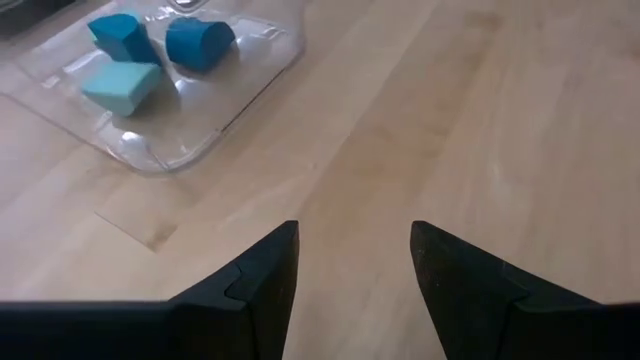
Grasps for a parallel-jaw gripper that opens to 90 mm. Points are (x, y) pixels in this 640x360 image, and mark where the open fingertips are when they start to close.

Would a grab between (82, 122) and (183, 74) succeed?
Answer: Yes

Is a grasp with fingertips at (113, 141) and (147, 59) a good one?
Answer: No

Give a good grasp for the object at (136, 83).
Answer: [[78, 97], [184, 97]]

